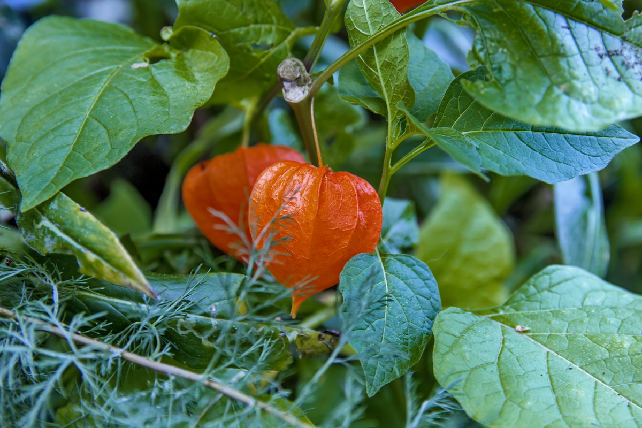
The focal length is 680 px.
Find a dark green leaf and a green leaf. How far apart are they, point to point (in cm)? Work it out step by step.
Dark green leaf: at (388, 313), depth: about 22.9 cm
Green leaf: at (195, 325), depth: about 23.6 cm
Gap across the image: about 6.7 cm
Depth gap = 23.6 - 22.9 = 0.7 cm
Distance = sqrt(gap across the image^2 + depth gap^2) = sqrt(6.7^2 + 0.7^2) = 6.7 cm
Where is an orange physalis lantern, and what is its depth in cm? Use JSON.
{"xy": [313, 224], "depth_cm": 22.7}
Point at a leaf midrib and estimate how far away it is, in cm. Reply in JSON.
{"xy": [84, 122], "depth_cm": 23.8}
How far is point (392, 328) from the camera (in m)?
0.23
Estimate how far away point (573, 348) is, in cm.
23.8
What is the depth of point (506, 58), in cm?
21.6
